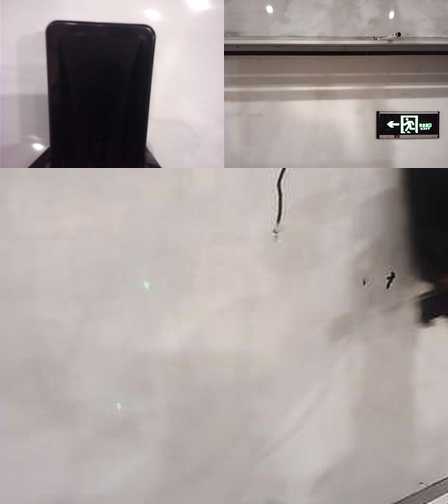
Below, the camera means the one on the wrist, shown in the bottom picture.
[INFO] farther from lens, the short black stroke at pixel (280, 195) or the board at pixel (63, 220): the short black stroke
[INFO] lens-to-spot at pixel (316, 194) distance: 43.7 cm
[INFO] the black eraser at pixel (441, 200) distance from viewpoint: 46.2 cm
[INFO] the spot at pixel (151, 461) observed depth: 43.9 cm
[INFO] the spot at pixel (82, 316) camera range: 37.5 cm
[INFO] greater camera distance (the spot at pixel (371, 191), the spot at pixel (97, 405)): the spot at pixel (371, 191)
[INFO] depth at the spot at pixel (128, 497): 43.9 cm
